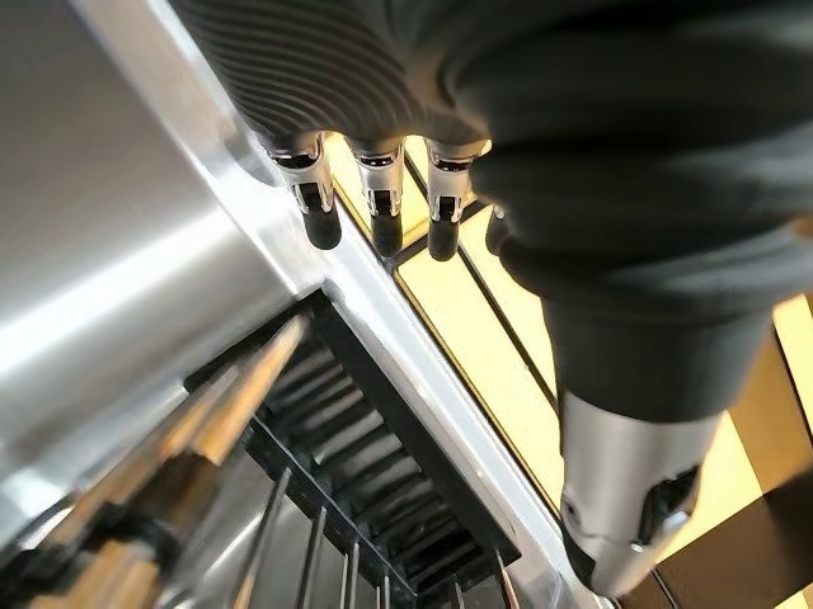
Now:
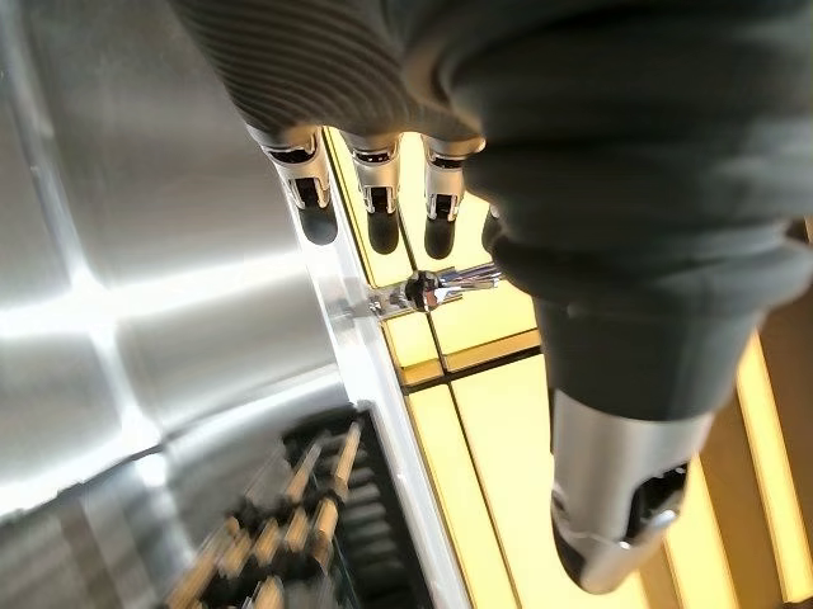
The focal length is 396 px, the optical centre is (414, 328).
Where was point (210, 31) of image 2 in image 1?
on the gripper
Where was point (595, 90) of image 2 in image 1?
on the gripper
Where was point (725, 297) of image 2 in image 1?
on the gripper
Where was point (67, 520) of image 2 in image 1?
out of view
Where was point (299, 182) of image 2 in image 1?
on the gripper
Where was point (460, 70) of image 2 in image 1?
on the gripper
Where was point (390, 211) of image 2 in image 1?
on the gripper
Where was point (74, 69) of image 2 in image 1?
out of view
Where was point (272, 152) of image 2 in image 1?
on the gripper
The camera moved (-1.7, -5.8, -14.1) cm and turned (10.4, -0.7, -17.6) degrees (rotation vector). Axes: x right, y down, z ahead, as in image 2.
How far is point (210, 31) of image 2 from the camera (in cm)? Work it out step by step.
In image 1: it moves with the camera, so can't triangulate
Depth ≈ 7.3 cm
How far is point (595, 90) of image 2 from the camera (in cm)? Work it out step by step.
In image 1: it moves with the camera, so can't triangulate
Depth ≈ 4.7 cm
